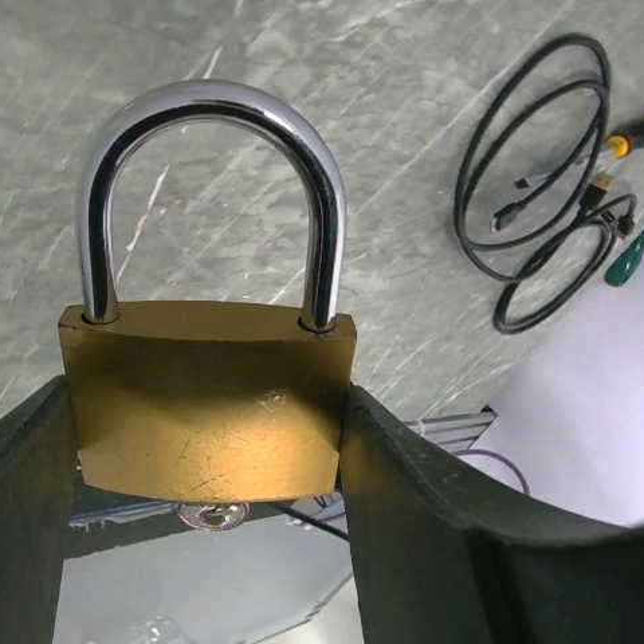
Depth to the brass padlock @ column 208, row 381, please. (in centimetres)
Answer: 12.9
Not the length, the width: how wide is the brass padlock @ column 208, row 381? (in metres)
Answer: 0.054
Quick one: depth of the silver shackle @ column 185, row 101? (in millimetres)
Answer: 103
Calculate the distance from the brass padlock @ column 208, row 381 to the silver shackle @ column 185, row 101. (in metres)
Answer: 0.058
